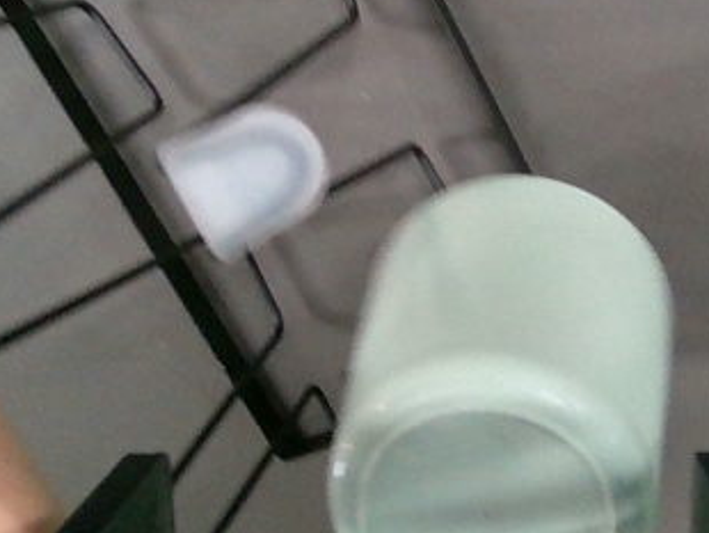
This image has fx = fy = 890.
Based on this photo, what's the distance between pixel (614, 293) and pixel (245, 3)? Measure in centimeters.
~17.1 centimeters.
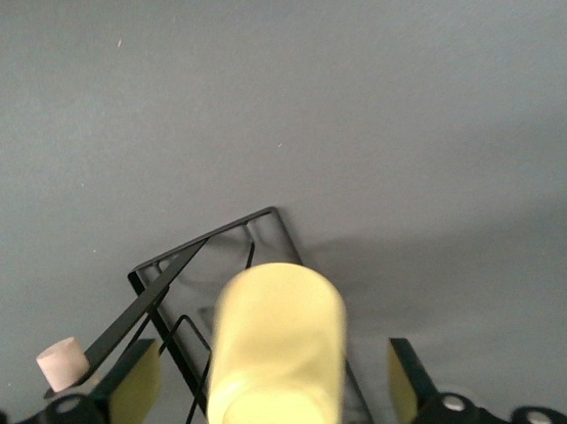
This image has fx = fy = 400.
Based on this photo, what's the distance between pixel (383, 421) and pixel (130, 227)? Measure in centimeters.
~27.2 centimeters.
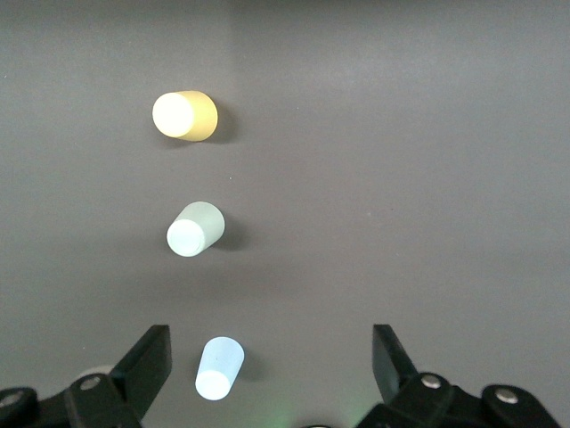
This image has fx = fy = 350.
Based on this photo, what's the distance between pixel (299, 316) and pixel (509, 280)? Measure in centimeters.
~36.5 centimeters.
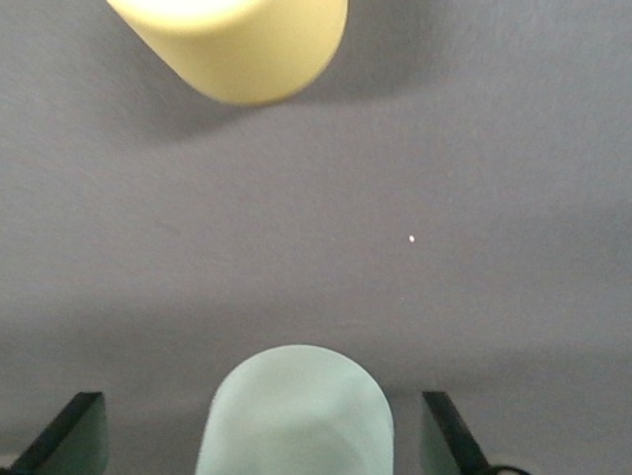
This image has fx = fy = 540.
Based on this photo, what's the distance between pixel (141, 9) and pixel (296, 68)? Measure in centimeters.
~6.7 centimeters.
